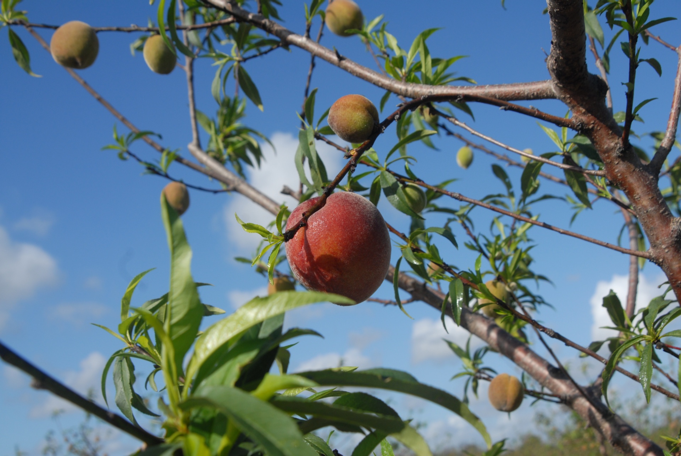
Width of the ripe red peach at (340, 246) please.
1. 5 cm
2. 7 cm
2
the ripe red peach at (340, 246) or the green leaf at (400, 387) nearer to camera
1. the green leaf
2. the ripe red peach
1
